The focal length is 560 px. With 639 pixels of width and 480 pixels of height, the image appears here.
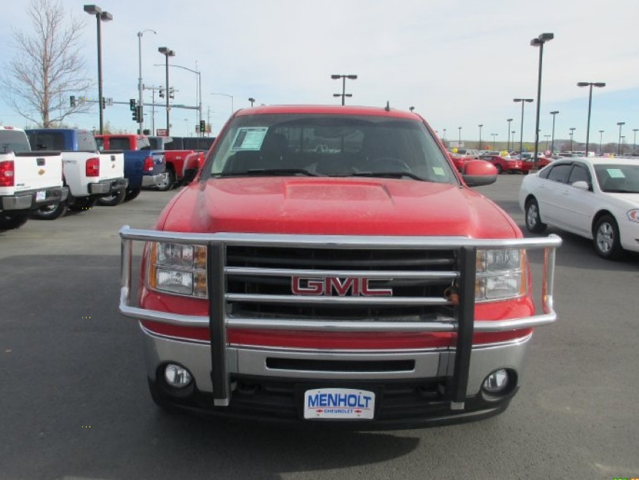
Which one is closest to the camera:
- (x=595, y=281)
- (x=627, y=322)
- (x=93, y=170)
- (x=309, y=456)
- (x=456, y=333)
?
(x=456, y=333)

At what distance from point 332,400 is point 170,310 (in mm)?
860

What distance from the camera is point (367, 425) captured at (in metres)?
2.63

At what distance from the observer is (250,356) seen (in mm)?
2541

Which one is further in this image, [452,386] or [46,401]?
[46,401]

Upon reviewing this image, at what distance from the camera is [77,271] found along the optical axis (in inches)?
283

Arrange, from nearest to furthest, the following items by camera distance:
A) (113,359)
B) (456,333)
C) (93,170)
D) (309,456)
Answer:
(456,333) → (309,456) → (113,359) → (93,170)

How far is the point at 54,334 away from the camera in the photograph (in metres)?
4.83

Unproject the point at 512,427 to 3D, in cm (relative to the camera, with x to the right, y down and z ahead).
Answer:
(115, 112, 340)

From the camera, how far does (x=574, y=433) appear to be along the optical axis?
3.37m

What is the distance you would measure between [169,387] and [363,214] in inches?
50.2

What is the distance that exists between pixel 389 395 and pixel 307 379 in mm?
397

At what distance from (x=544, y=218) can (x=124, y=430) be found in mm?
9662

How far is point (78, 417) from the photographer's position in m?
3.40

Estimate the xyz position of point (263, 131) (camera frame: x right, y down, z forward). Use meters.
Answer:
(-0.42, -0.82, 4.22)

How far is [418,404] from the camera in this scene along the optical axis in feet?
8.67

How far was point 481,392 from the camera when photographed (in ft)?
8.99

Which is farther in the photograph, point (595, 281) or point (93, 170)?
point (93, 170)

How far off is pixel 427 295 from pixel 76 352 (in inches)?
121

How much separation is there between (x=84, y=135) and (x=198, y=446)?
13.1 metres

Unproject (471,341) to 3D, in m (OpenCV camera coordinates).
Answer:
(0.68, 0.46, 2.54)

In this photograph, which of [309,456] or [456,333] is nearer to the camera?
[456,333]

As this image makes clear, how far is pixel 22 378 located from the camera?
394 cm
